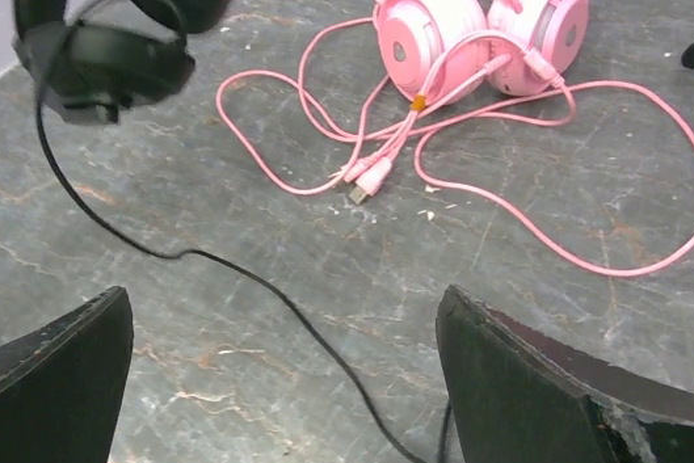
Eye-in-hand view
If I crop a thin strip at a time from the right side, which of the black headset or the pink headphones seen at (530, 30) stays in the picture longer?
The black headset
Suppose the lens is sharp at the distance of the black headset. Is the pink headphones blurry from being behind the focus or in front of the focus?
Behind the focus
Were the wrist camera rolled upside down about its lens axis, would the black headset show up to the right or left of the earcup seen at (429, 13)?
Right
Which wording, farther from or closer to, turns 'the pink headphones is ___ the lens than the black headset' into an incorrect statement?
Closer to
